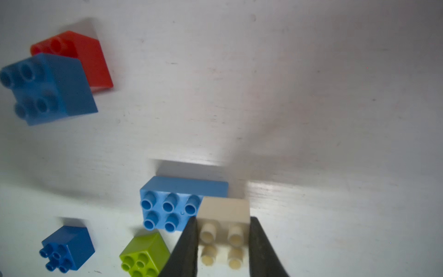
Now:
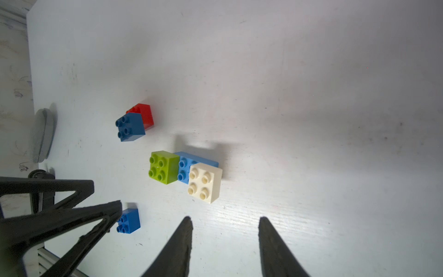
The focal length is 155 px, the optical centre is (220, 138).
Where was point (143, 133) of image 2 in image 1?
[92, 109]
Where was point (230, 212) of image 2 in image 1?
hidden
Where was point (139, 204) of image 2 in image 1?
[89, 222]
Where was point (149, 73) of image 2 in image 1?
out of view
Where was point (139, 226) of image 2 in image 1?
[93, 252]
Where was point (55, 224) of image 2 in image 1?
moved
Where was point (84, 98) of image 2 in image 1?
out of view
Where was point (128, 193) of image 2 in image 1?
[62, 203]
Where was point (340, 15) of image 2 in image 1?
out of view
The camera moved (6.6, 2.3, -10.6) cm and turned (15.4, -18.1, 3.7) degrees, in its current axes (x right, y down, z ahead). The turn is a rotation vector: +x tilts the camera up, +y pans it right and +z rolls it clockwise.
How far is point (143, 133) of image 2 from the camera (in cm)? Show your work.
In image 1: (92, 109)
Lens distortion: small
Without the rotation = (92, 109) rotated by (-15.4, 18.1, -3.7) degrees = (160, 158)
Disparity in y = 158 - 133 = 25 px
Pixels from centre = 158 - 138 = 20 px
Depth = (focal length · move down - pixels from centre · move ahead) / disparity = (155 · 2.3 - 20 · (-10.6)) / 25 = (356.5 - (-212)) / 25 = 568.5 / 25 = 22.7 cm
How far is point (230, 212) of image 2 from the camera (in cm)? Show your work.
In image 1: hidden, so can't triangulate
Estimated depth ≈ 19.4 cm
